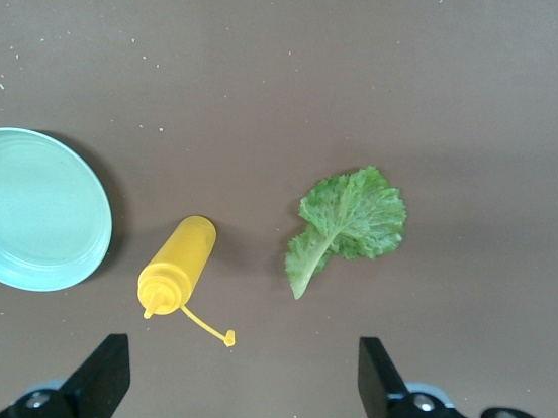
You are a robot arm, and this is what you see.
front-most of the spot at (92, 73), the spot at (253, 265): The spot at (92, 73)
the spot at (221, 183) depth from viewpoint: 454 millimetres
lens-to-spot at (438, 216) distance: 465 millimetres
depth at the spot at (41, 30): 403 millimetres
